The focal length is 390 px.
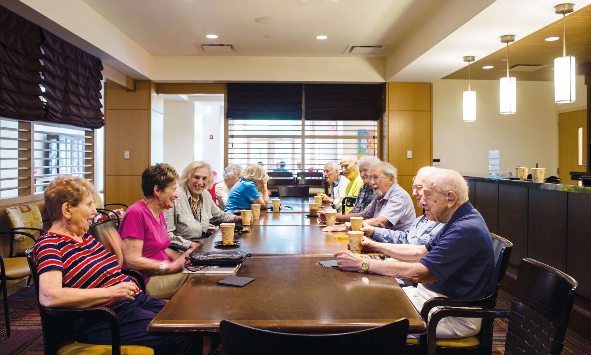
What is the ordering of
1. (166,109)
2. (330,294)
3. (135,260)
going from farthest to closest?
1. (166,109)
2. (135,260)
3. (330,294)

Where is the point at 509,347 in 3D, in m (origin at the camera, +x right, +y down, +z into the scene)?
(0.78, 0.62, 1.44)

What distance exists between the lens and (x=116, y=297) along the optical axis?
1.60m

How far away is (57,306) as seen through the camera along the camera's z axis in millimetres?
1490

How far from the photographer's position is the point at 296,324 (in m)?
1.21

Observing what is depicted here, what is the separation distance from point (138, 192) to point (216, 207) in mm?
3494

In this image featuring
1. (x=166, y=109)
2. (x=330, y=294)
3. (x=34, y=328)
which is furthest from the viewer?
(x=166, y=109)

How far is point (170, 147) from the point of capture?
9.88 m

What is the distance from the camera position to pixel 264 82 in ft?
22.1

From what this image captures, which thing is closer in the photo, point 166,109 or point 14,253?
point 14,253

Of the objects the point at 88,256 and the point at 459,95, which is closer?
the point at 88,256

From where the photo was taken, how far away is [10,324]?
10.2 ft

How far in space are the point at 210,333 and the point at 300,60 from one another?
581 cm

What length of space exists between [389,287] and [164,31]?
4.77 meters

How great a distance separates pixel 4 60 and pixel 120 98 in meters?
3.08

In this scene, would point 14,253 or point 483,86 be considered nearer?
point 14,253

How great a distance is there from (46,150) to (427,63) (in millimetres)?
4994

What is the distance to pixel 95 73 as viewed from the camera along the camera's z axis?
16.4 ft

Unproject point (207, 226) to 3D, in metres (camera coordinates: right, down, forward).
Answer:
(-0.71, 0.40, 3.21)

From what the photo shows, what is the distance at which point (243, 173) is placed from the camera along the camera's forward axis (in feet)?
14.2

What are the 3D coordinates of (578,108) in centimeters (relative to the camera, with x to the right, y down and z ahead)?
(514, -124, 715)

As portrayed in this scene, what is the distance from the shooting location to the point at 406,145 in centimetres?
662

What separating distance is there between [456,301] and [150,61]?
6.04 meters
